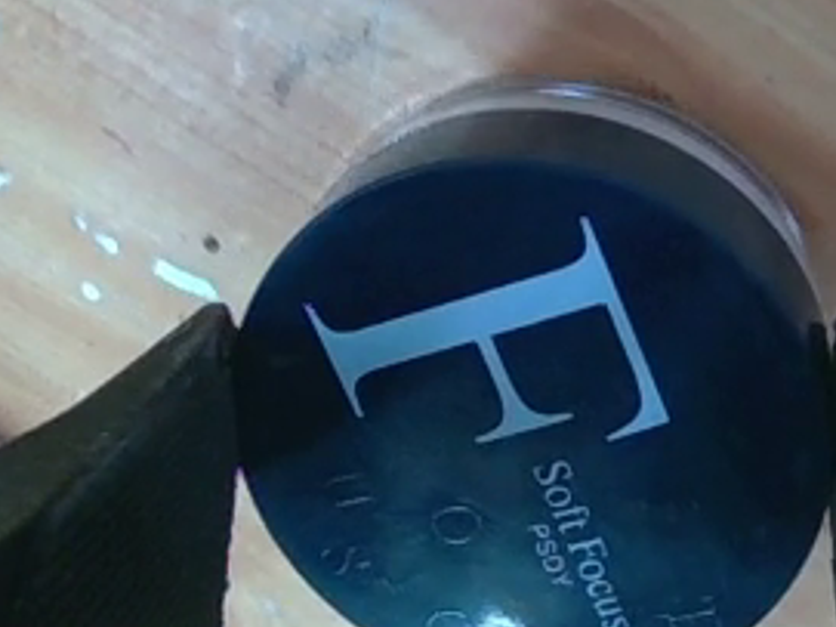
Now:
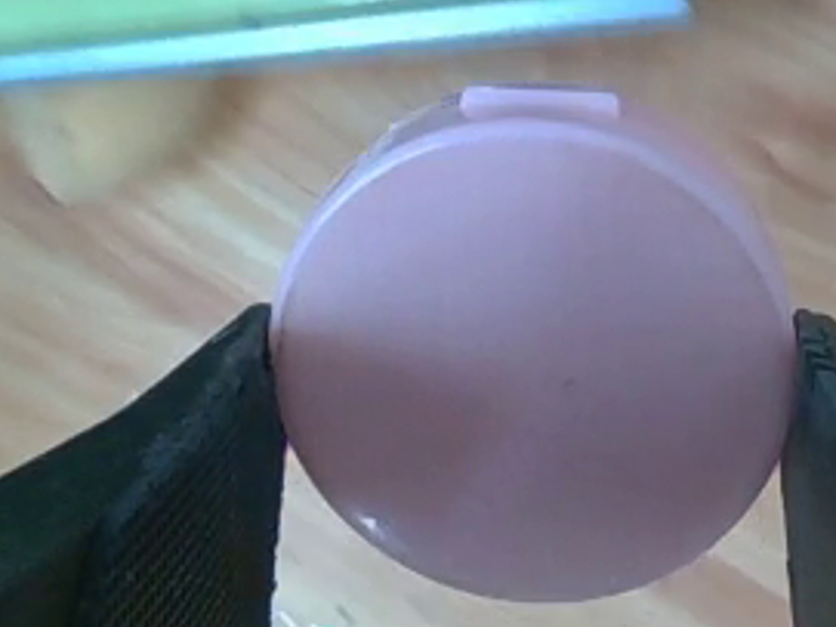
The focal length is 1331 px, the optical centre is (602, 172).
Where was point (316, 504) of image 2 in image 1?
[154, 47]
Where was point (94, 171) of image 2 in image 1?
out of view
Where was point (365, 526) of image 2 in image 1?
moved
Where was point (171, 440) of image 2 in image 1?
on the gripper
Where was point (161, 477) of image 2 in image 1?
on the gripper
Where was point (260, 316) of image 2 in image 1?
on the gripper
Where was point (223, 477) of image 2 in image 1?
on the gripper
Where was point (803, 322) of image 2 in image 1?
on the gripper
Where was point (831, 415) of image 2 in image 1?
on the gripper
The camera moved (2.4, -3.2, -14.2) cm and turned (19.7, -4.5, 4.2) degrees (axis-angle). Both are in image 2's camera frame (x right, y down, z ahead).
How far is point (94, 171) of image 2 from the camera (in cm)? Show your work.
Same point in image 1: out of view, so can't triangulate
Estimated depth ≈ 27.3 cm
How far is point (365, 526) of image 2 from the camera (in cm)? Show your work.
Same point in image 1: it moved, so can't triangulate
Estimated depth ≈ 13.8 cm
